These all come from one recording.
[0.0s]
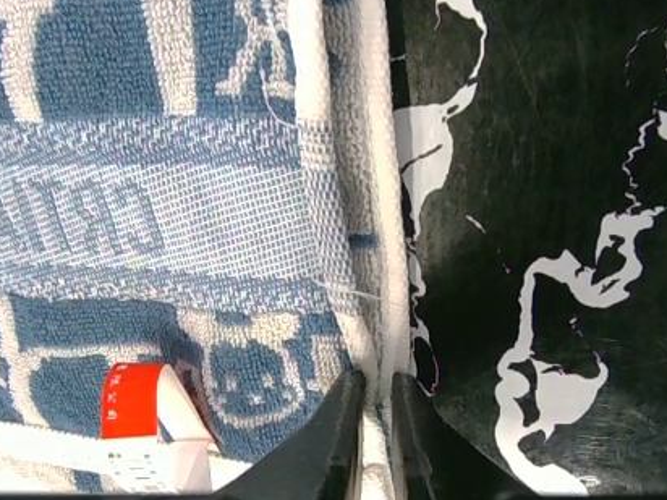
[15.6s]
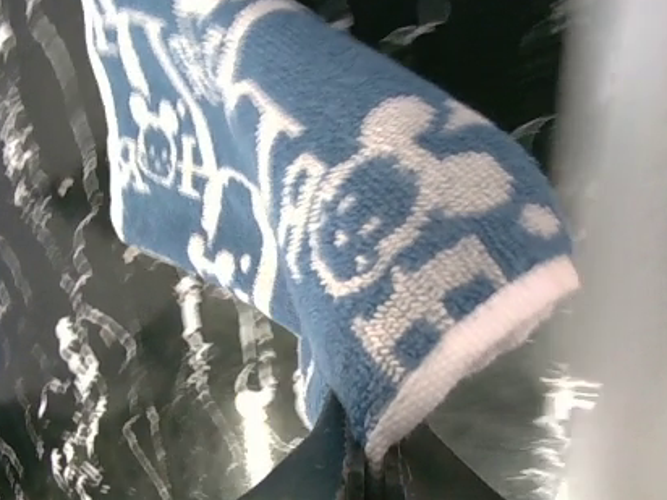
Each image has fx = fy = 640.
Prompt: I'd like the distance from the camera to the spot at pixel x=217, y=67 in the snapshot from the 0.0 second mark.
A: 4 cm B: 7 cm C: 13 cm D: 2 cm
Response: C

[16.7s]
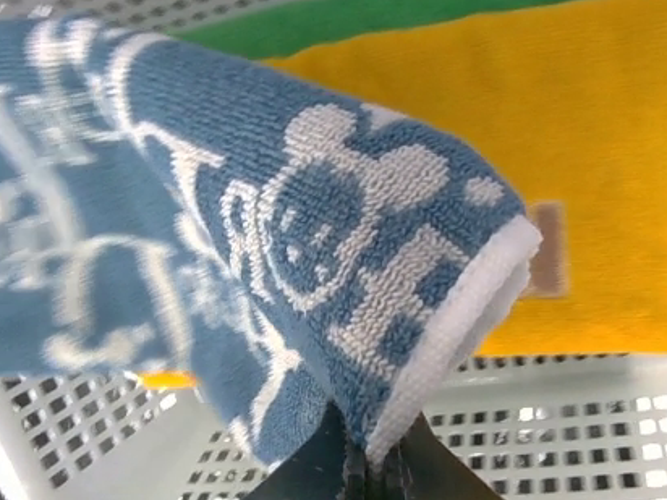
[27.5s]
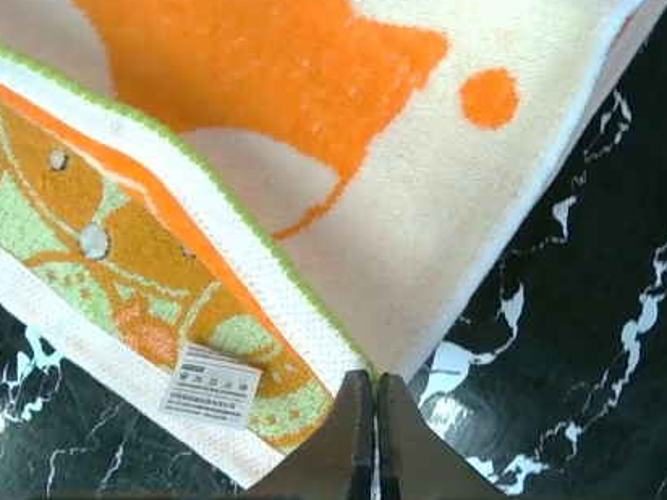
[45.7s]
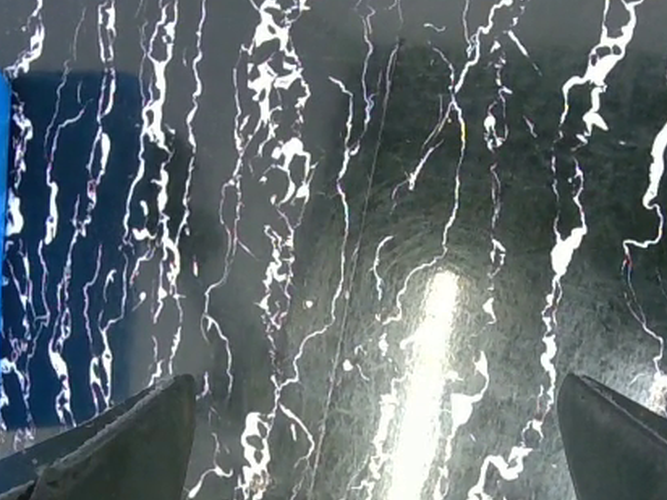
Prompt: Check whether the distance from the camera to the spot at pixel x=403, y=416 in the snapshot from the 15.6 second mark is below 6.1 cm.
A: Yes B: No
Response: B

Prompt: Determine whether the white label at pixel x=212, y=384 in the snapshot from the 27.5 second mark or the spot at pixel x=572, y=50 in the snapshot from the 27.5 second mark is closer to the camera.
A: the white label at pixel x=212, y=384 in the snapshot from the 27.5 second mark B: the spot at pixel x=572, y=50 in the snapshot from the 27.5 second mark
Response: B

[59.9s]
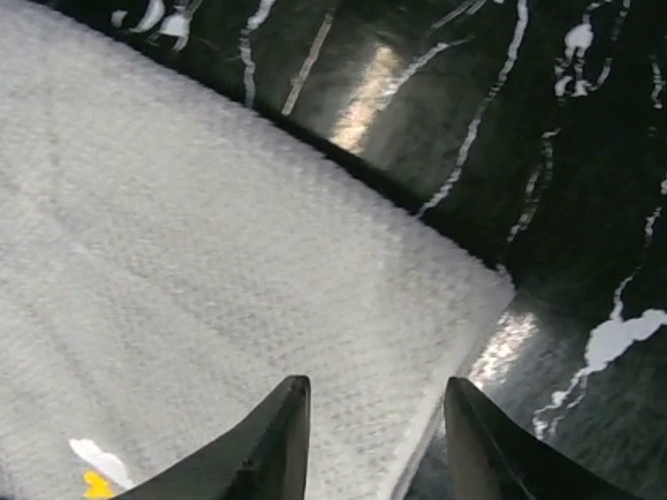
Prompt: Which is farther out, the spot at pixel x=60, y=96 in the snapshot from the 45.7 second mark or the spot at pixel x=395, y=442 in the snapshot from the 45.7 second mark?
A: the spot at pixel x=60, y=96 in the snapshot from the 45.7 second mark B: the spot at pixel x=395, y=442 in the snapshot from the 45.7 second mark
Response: A

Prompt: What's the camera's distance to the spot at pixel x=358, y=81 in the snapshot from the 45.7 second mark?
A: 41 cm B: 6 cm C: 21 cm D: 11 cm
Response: A

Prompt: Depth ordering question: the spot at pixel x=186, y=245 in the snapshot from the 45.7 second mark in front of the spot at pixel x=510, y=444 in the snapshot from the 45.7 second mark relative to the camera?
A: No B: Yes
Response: A

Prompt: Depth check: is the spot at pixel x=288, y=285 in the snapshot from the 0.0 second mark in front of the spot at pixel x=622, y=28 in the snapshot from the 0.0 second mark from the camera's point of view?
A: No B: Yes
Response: A

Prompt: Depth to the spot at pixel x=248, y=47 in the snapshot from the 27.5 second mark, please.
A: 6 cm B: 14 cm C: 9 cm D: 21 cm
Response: D

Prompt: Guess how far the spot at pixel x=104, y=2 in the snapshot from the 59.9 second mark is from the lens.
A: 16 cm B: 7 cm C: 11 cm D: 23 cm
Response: D

